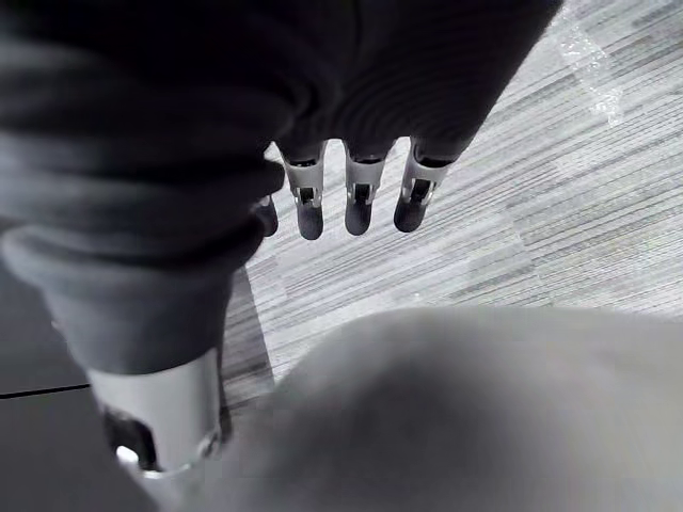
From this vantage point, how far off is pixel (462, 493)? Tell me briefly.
9.6 centimeters from the camera.
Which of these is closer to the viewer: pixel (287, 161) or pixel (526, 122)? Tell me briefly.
Pixel (287, 161) is in front.
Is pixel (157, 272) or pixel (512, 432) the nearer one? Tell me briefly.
Looks like pixel (157, 272).
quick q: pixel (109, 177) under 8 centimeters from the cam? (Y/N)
Y
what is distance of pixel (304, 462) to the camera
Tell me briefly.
10.1 centimeters, roughly.
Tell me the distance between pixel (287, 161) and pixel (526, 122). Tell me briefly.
I get 55.3 centimeters.
